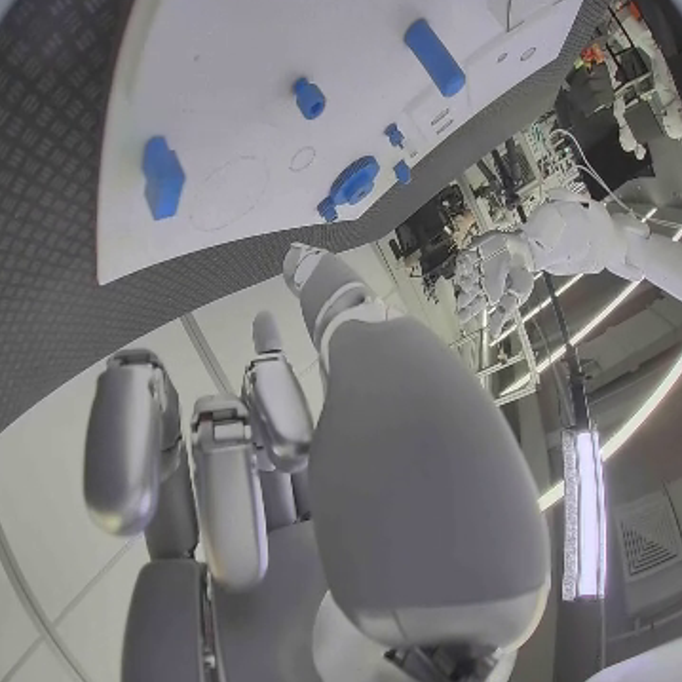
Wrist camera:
greater camera distance (point (418,249), point (251,162)):
Point (418,249).
greater camera distance (point (230,135), point (468,114)):
Point (468,114).
greater camera distance (point (149,247), point (348,177)):
Point (348,177).
Distance (point (348,177), point (122,217)):
208 millimeters.
